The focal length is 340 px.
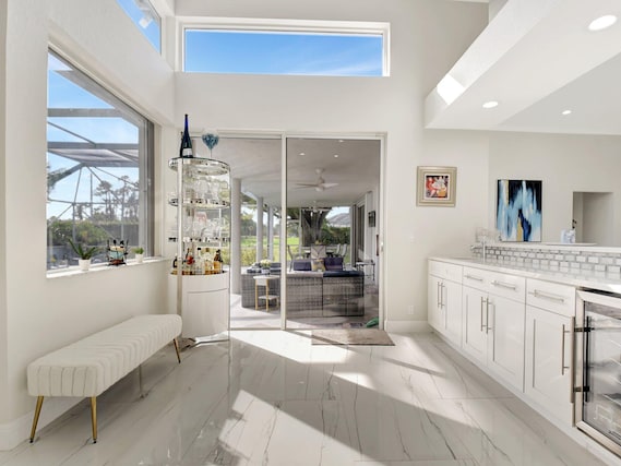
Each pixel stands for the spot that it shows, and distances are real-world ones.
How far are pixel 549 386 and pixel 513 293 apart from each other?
623mm

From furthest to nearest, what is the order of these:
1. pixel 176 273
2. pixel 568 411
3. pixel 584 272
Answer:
pixel 176 273
pixel 584 272
pixel 568 411

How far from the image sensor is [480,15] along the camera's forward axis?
3.96 meters

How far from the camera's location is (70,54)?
8.17ft

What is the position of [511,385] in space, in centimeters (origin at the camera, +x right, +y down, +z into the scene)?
(146, 111, 239)

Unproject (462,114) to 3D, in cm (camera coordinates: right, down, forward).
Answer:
(159, -124, 345)

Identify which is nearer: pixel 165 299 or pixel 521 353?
pixel 521 353

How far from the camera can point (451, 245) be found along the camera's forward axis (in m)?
4.01

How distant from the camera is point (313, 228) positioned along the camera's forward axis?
4400mm

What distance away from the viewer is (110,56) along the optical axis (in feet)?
9.01

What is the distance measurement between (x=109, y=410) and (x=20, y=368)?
621 mm

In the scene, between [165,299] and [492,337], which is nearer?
[492,337]

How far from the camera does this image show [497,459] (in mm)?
1696

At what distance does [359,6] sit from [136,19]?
7.91ft

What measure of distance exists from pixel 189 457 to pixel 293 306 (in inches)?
110

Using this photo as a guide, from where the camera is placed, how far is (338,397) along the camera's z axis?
2.38 m

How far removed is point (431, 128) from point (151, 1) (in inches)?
133

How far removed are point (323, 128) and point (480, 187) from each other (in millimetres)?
2017

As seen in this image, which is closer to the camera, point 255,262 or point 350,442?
point 350,442

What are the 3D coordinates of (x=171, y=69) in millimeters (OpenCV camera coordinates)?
(-1576, -1871, 3906)

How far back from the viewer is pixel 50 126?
7.73ft

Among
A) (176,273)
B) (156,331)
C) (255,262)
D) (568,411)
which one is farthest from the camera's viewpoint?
(255,262)

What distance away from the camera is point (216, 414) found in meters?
2.18
